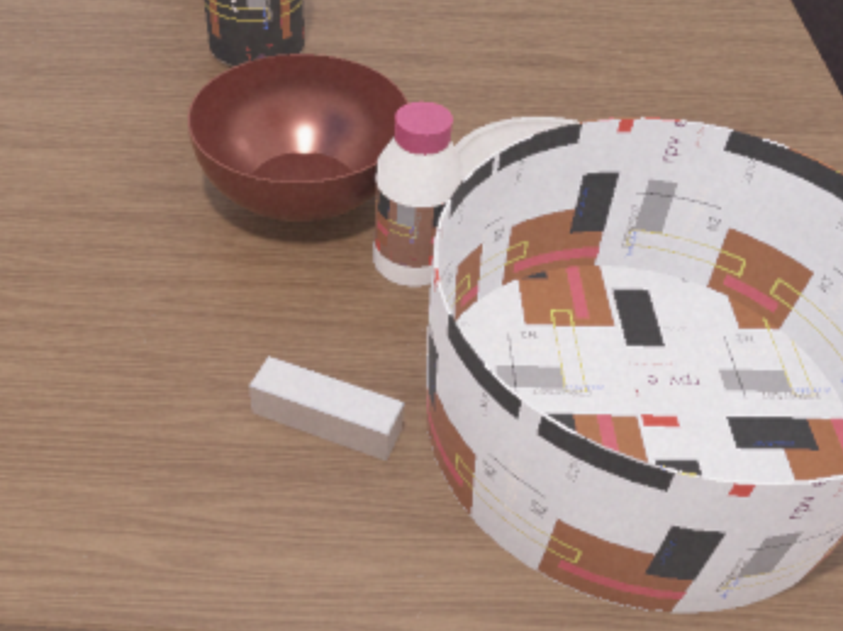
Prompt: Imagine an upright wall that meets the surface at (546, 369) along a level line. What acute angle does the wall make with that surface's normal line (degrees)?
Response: about 0 deg

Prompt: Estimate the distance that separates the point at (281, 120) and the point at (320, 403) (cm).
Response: about 24.7 cm

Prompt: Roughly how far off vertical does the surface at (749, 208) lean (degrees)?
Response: about 2 deg

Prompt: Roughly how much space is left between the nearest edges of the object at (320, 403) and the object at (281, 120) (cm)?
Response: about 10.0 cm

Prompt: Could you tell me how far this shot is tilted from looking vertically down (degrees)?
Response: about 44 deg

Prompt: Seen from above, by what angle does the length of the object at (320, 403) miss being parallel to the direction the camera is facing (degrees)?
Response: about 74 deg

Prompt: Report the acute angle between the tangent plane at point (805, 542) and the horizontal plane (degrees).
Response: about 88 deg

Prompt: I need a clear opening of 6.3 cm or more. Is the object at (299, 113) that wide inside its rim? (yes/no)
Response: yes

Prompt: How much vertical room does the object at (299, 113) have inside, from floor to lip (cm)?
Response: about 5.4 cm

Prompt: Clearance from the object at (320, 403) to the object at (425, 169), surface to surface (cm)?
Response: about 9.9 cm

